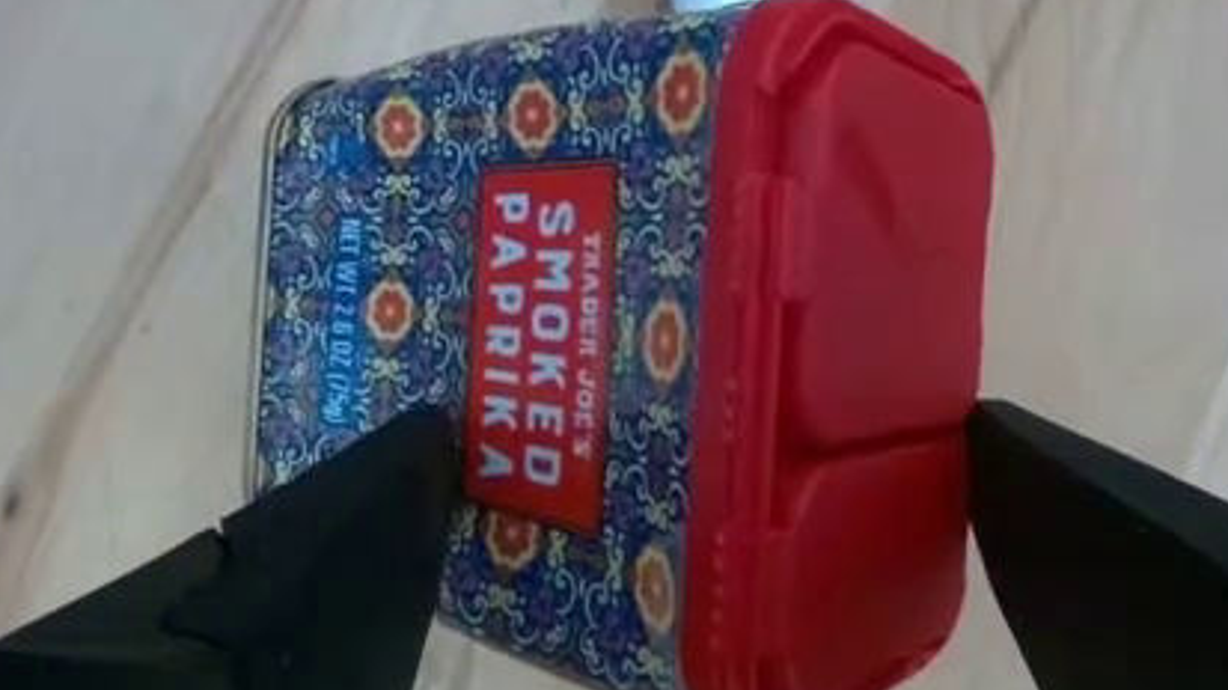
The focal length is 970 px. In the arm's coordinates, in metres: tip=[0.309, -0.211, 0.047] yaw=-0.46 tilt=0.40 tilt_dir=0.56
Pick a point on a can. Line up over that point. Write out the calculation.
Can: pixel (619, 367)
Going straight down, the gripper lands at: (700, 436)
Offset right in the picture: about -0.013 m
Offset up in the picture: about 0.010 m
Picture right, in the arm's axes = (cos(yaw), sin(yaw)) = (cos(-0.46), sin(-0.46)) = (0.896, -0.444)
Picture up, in the arm's axes = (-sin(yaw), cos(yaw)) = (0.444, 0.896)
Move = offset right * picture right + offset up * picture up = -0.013 * (0.896, -0.444) + 0.010 * (0.444, 0.896) = (-0.007, 0.015) m
Goal = tip + move = (0.309, -0.211) + (-0.007, 0.015) = (0.302, -0.196) m
Length of the move = sqrt((-0.007)^2 + 0.015^2) = 0.017 m
Already lined up (within 0.02 m)? 0.017 < 0.02, so yes
